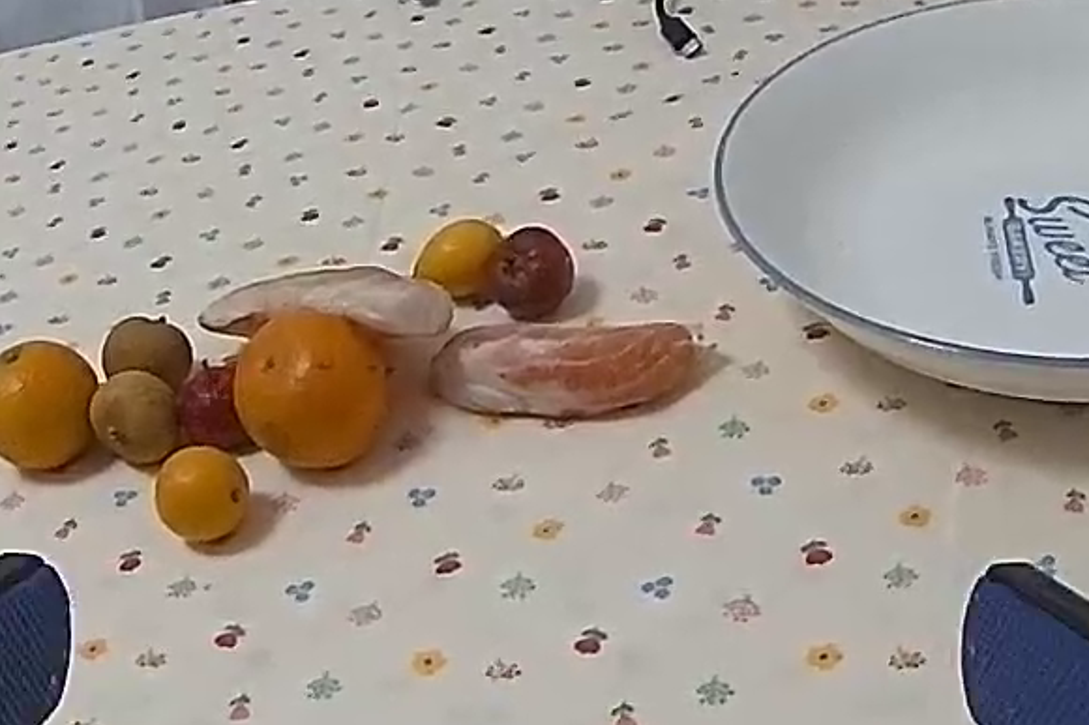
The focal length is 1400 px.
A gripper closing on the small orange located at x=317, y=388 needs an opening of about 4.2 centimetres.
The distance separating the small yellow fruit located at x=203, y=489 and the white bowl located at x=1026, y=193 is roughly 26.2 centimetres.
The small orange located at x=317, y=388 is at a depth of 36.6 centimetres.
